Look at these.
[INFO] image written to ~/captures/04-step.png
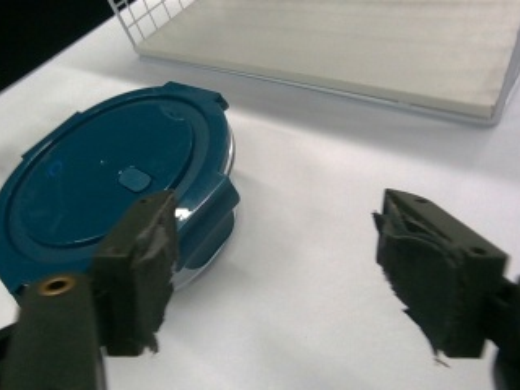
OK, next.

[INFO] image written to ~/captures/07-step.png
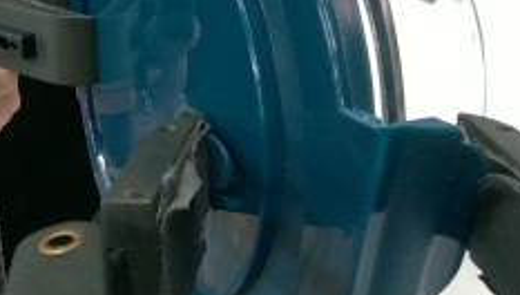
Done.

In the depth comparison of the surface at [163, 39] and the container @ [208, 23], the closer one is the container @ [208, 23].
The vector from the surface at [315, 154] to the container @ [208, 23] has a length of 0.037 m.
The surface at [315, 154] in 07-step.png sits 0.077 m from the camera.
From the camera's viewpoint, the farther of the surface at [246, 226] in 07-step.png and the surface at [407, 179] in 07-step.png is the surface at [246, 226] in 07-step.png.
